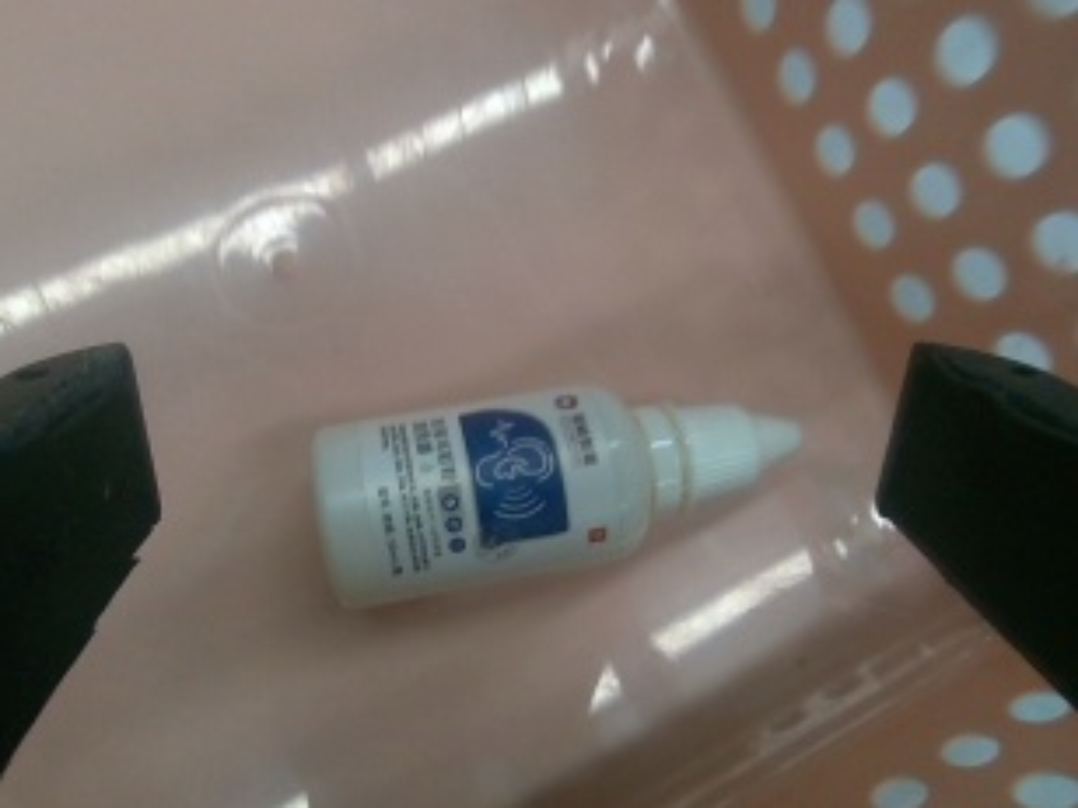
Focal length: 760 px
Let's figure out how wide the small white dropper bottle located at (x=509, y=484) is. (Unit: inches) Return JSON.
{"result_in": 1.1}
The small white dropper bottle located at (x=509, y=484) — depth (inches)? Return JSON.
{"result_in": 4.6}
